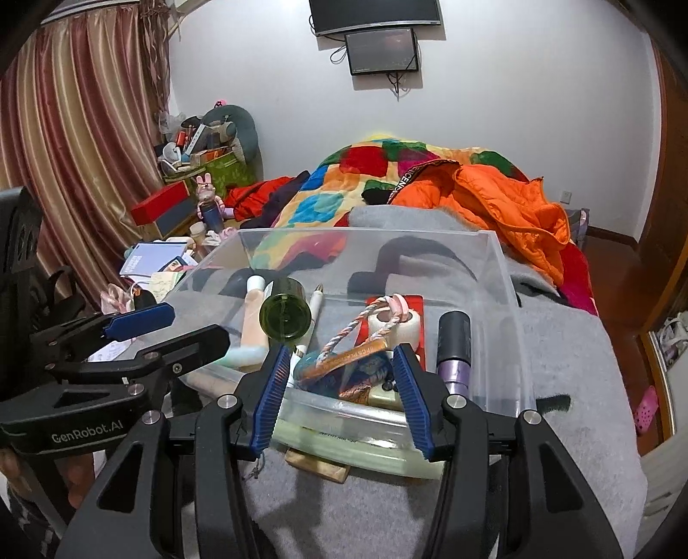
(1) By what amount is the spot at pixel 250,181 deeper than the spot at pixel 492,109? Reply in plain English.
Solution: The depth offset of the spot at pixel 250,181 relative to the spot at pixel 492,109 is 0.63 m.
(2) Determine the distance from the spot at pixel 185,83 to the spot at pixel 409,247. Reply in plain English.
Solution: Between the spot at pixel 185,83 and the spot at pixel 409,247, the distance is 2.37 m.
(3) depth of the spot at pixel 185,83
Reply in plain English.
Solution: Seen from the camera, the spot at pixel 185,83 lies at a depth of 1.40 m.
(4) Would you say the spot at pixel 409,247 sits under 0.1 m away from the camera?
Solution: no
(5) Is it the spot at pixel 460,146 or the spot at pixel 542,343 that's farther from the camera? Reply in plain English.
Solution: In this photo, of the spot at pixel 460,146 and the spot at pixel 542,343, the more distant one is the spot at pixel 460,146.
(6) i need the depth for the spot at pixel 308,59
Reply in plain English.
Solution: Relative to the camera, the spot at pixel 308,59 sits at a depth of 1.21 m.
